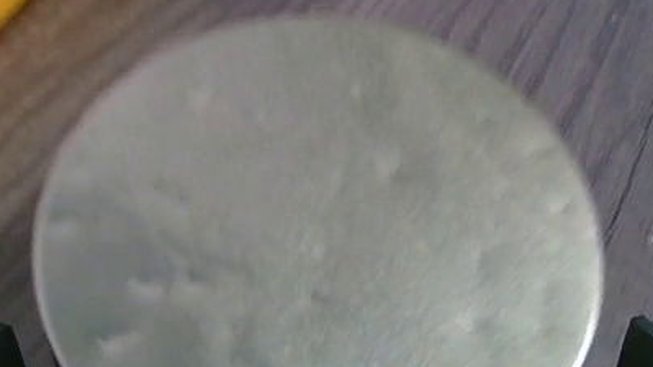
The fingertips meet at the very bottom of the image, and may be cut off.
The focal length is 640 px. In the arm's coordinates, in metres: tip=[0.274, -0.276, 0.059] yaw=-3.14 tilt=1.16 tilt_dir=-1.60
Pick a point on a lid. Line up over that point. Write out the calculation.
Lid: at (319, 248)
Where the gripper would land: (321, 363)
Error right in the image ≈ -0.001 m
Error up in the image ≈ 0.010 m
Image right, in the arm's axes = (cos(yaw), sin(yaw)) = (cos(-3.14), sin(-3.14)) = (-1.000, -0.002)
Image up, in the arm's axes = (-sin(yaw), cos(yaw)) = (0.002, -1.000)
Move = error right × image right + error up × image up = -0.001 × (-1.000, -0.002) + 0.010 × (0.002, -1.000) = (0.001, -0.010) m
Goal = tip + move = (0.274, -0.276) + (0.001, -0.010) = (0.275, -0.286) m
Length of the move = √(0.001² + (-0.010)²) = 0.010 m
Lined up to begin with (within 0.02 m)? 0.010 < 0.02, so yes
